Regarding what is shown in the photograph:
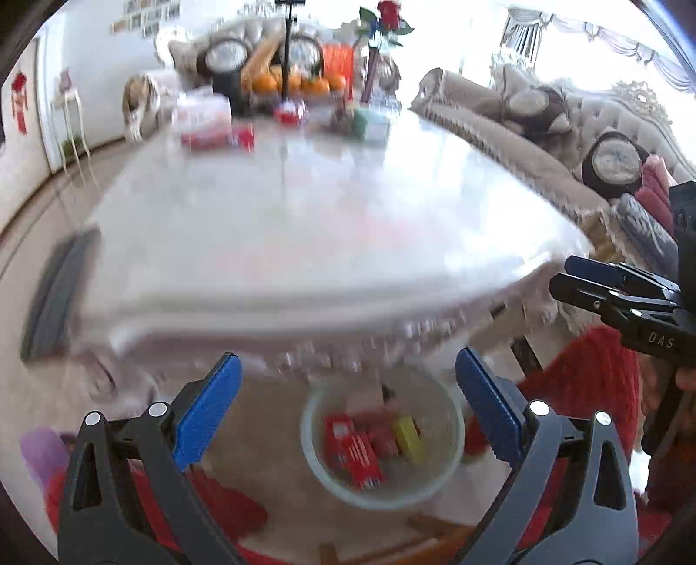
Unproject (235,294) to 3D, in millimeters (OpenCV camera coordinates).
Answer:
(-74, 8, 166)

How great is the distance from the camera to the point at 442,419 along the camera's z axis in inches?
14.89

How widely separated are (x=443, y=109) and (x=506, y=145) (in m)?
0.473

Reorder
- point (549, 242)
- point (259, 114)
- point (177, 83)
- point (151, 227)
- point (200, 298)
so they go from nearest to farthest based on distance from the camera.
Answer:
point (200, 298)
point (151, 227)
point (549, 242)
point (259, 114)
point (177, 83)

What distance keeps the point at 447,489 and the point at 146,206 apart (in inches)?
29.45

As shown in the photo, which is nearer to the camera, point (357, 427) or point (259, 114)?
point (357, 427)

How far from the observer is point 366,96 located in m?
0.570

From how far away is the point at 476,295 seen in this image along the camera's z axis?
208 millimetres

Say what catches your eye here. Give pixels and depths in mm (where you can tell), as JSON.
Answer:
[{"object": "round translucent trash basket", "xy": [448, 456], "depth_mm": 319}, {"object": "dark mat", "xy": [57, 296]}, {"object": "yellow-green box", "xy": [409, 437], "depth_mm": 387}, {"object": "white table", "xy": [305, 217], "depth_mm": 232}]

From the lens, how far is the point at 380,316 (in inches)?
7.16

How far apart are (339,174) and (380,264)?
0.516 ft

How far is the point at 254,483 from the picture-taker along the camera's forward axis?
16.30 inches

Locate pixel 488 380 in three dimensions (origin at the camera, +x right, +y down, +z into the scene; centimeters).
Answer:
(5.1, 3.6, 8.3)

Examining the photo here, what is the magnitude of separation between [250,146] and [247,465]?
0.604 m

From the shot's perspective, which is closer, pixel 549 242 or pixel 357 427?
pixel 549 242

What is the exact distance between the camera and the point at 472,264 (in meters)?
0.215

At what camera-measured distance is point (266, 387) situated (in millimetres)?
570

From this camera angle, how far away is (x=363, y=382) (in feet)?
1.460
